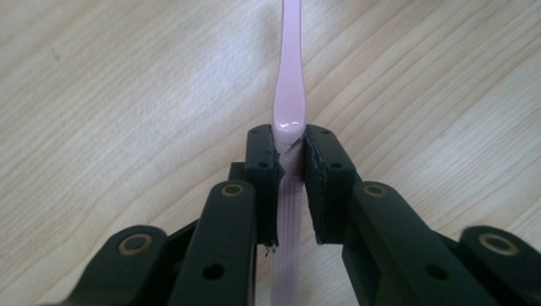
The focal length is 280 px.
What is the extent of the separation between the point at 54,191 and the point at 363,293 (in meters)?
0.153

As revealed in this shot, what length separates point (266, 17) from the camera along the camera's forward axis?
140 mm

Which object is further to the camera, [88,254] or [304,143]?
[88,254]

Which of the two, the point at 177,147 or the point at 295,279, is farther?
the point at 177,147

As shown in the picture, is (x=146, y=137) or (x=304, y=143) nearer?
(x=304, y=143)

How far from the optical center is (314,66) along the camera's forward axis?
0.144 meters

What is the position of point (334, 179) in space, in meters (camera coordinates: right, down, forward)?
(0.018, 0.007, 0.080)

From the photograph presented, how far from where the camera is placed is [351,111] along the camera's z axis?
0.482 ft

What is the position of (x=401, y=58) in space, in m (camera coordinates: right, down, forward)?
(0.069, -0.051, 0.146)

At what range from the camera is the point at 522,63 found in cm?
15.1

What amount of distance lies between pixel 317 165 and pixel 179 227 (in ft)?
0.306

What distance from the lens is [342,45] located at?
0.144m

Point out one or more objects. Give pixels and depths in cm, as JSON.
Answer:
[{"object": "pink plastic toothbrush", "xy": [290, 96], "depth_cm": 9.5}]

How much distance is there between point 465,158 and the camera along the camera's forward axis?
6.03 inches

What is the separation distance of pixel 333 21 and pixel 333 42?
0.011 m

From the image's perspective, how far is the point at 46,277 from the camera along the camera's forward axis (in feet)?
0.474

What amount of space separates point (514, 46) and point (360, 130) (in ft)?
0.316

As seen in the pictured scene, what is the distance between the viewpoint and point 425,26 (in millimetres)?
145
